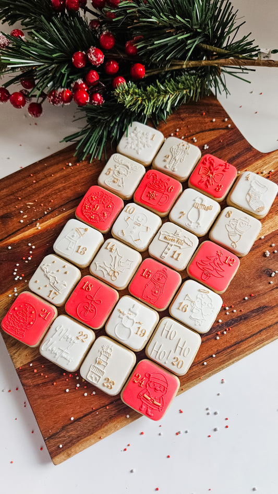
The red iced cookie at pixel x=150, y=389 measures 4.0 cm across.
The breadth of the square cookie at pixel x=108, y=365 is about 4.1 cm.
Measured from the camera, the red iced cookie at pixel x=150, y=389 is 40.2 cm away.
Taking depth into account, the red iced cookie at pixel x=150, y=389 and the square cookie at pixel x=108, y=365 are 3.8 cm apart.
